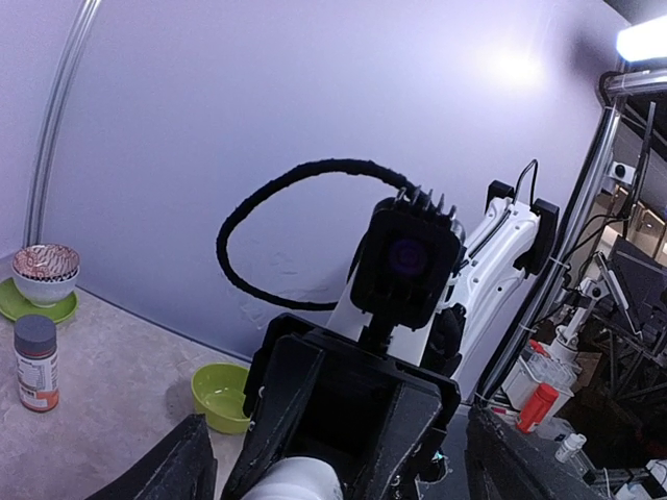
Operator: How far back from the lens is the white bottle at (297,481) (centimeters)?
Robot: around 9.0 cm
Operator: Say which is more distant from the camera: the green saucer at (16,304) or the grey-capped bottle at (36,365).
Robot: the green saucer
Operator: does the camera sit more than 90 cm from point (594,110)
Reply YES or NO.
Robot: NO
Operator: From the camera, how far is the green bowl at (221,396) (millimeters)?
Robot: around 471 mm
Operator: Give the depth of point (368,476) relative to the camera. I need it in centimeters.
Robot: around 10.6 cm
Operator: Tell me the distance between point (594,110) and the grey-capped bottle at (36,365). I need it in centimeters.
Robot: around 96.2 cm
